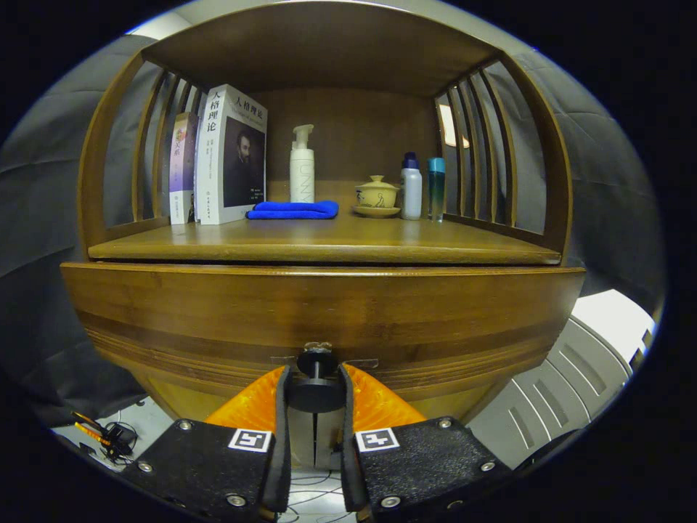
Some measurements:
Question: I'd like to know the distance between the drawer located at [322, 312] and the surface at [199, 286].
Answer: About 8.6cm apart.

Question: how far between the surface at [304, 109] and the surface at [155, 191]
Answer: Looks like 37.2cm.

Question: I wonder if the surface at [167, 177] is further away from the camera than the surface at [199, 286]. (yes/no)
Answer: Yes

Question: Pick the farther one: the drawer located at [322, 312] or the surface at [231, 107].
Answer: The surface at [231, 107] lies farther out.

